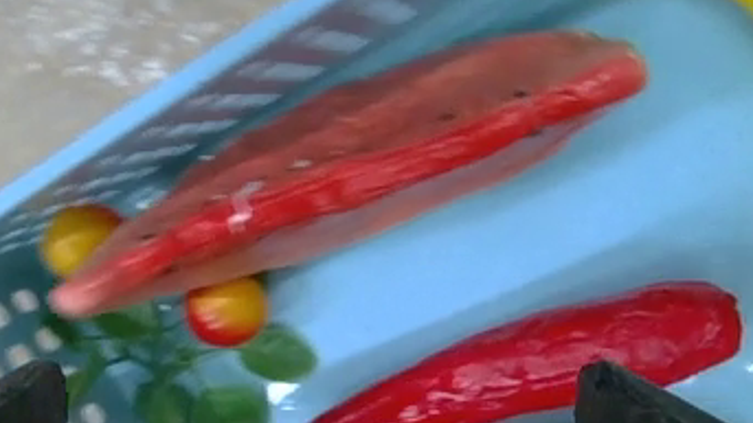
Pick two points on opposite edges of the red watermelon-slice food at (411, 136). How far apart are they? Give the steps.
True size: about 14.4 cm
Opposite edges: (65, 281), (628, 46)
Size in pixels = sqrt((628 - 65)^2 + (281 - 46)^2) = 610 px
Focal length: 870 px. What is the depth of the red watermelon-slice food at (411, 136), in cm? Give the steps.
Distance from the camera = focal length * true size / size in pixels = 870 * 14.4 / 610 = 20.5 cm
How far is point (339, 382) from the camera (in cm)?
28.6
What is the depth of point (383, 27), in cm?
22.9
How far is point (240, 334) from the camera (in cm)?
26.2
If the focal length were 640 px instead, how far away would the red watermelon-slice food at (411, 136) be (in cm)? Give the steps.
Distance from the camera = focal length * true size / size in pixels = 640 * 14.4 / 610 = 15.1 cm
